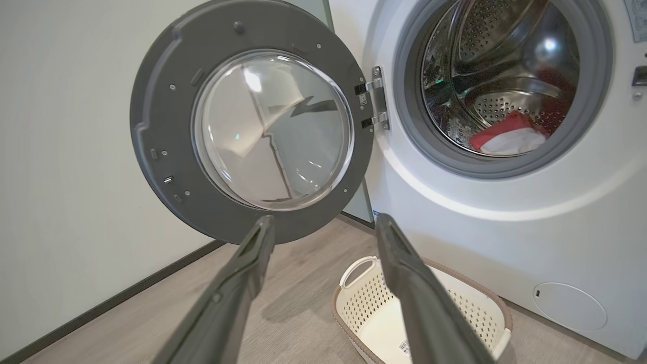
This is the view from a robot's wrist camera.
depth of the point at 530,281
Close to 464 millimetres.

depth of the point at 279,343
Close to 601 millimetres.

depth of the point at 111,160
Close to 824 millimetres.

depth of the point at 287,25
Close to 407 millimetres.

depth of the point at 278,103
Close to 446 millimetres.

